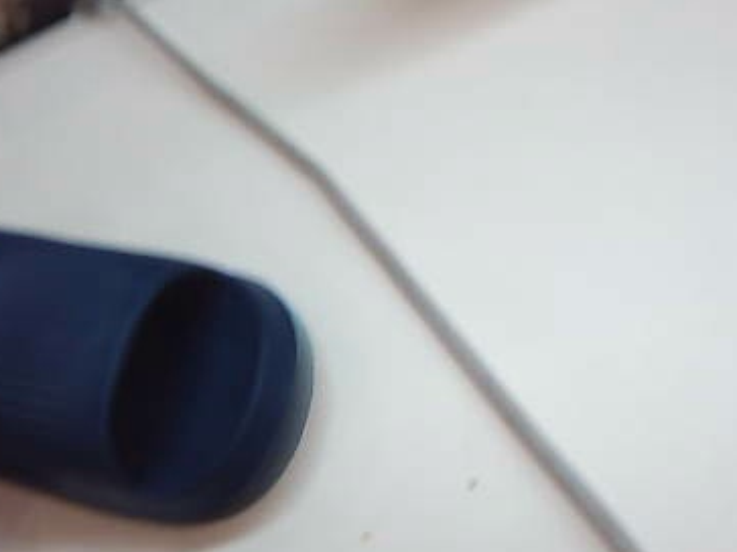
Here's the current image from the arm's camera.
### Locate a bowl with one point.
I'd need a view that shows the bowl, and this one doesn't.

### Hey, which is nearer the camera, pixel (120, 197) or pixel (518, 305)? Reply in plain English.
Of pixel (120, 197) and pixel (518, 305), the shallower in depth is pixel (518, 305).

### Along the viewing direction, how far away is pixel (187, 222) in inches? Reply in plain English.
Measured from the camera, pixel (187, 222) is 17.6 inches away.

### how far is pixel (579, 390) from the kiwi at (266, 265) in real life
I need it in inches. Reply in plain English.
I don't see a kiwi.

